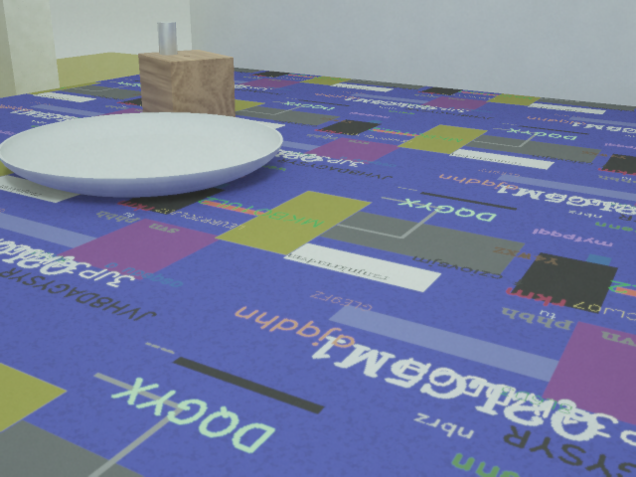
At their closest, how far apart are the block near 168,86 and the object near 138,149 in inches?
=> Around 0.4 inches.
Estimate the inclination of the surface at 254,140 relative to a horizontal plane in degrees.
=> Around 35 deg.
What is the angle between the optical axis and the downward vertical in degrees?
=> Around 69 deg.
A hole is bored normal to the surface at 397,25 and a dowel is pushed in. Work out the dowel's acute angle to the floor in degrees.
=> Around 0 deg.
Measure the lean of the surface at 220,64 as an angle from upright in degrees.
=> Around 1 deg.
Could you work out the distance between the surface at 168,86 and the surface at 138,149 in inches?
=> Around 3.4 inches.
